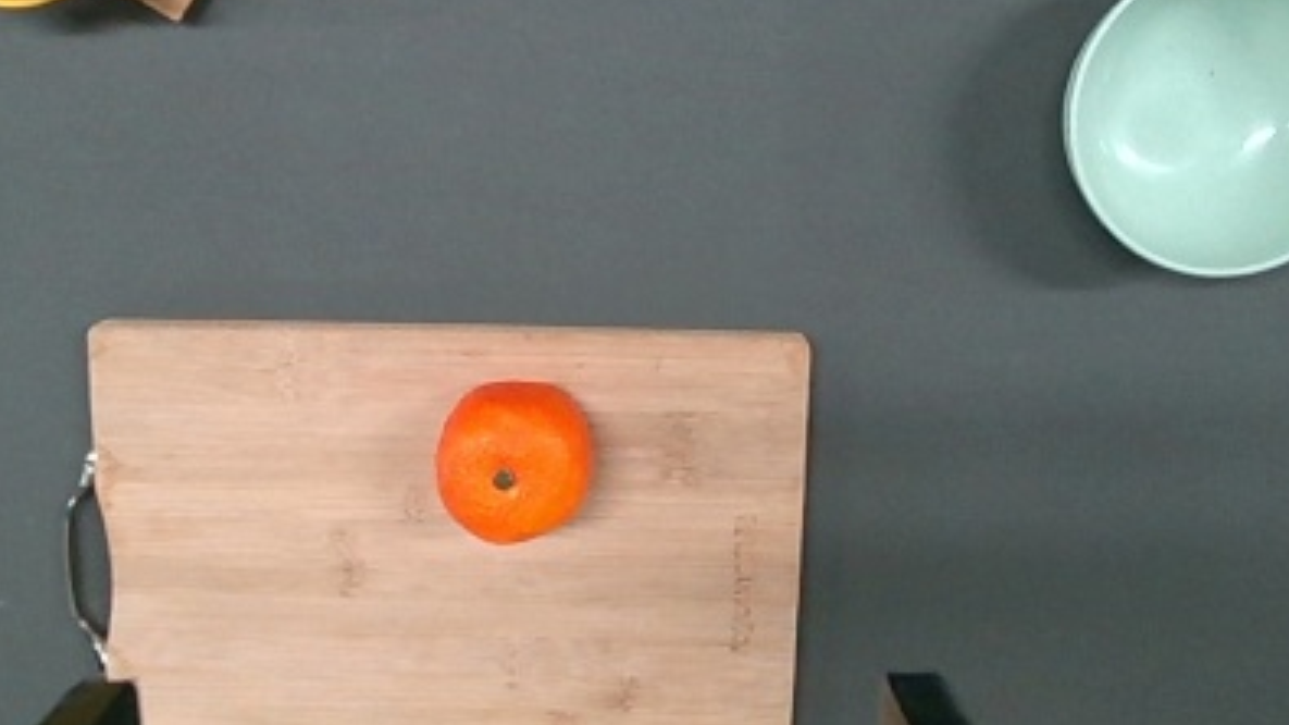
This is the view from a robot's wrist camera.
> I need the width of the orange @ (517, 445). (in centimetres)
Around 6.7 centimetres across.
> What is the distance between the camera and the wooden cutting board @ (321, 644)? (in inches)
The depth is 24.0 inches.
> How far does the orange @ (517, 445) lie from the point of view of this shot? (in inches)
Somewhere near 21.1 inches.
